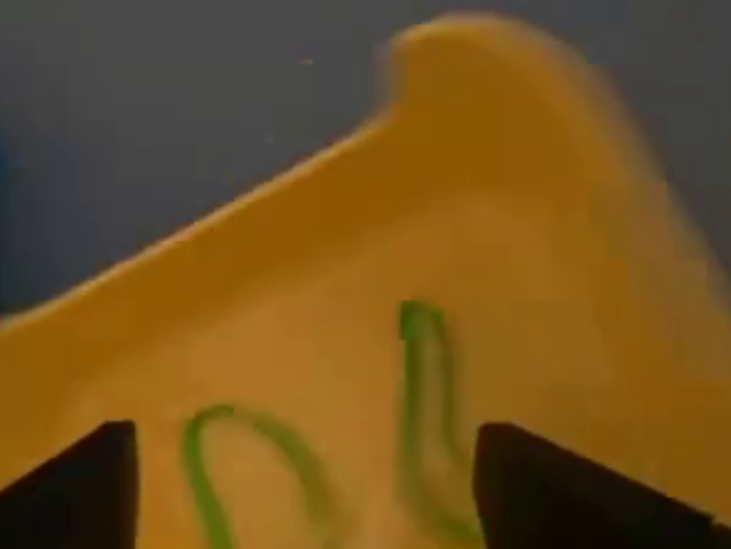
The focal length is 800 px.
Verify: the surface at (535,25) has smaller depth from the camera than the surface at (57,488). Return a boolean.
false
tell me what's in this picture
a blurry close-up of a yellow-orange tray or bin with thin green loops in it, on a dark grey surface, with two black gripper fingers at the bottom.
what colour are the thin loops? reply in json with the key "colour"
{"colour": "green"}
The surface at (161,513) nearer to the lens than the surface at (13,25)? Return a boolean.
true
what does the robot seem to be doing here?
it seems to be picking up or dropping off thin, bendy loops at a container.
